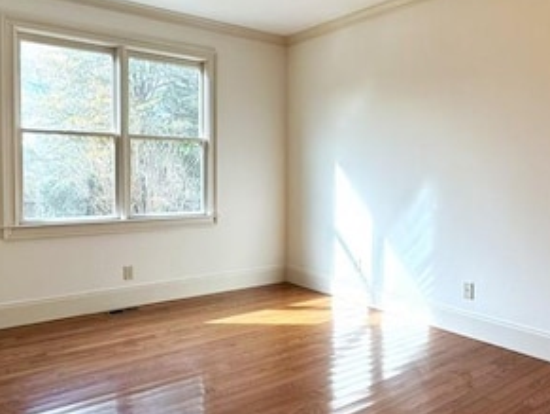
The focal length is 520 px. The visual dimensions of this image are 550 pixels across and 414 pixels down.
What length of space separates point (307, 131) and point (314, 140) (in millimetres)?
148

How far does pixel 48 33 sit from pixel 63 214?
138 cm

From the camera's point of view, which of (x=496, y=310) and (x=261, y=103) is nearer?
(x=496, y=310)

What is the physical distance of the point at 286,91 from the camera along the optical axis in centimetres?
529

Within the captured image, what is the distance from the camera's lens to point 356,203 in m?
4.53

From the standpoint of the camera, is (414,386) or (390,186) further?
(390,186)

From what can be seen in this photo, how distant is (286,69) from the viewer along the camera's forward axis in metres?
5.27

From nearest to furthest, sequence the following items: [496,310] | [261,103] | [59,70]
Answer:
1. [496,310]
2. [59,70]
3. [261,103]

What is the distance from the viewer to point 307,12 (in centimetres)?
439

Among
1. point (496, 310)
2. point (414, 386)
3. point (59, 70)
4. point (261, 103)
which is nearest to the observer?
point (414, 386)

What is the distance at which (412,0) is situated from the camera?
385 cm

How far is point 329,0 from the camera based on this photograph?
4085mm

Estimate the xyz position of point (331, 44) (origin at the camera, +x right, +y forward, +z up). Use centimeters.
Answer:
(55, 471, 151)

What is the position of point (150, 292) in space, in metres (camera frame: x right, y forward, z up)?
(-1.03, 4.59, -0.72)

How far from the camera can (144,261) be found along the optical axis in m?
4.57

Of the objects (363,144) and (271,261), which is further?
(271,261)

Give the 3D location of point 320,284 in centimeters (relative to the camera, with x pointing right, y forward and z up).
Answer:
(47, 500, -74)

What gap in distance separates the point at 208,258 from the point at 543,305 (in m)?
2.91

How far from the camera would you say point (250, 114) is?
200 inches

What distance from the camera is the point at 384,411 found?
8.33ft

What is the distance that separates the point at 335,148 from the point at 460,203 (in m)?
1.47

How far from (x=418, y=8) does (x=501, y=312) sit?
2.32 m

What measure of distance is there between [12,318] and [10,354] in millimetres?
626
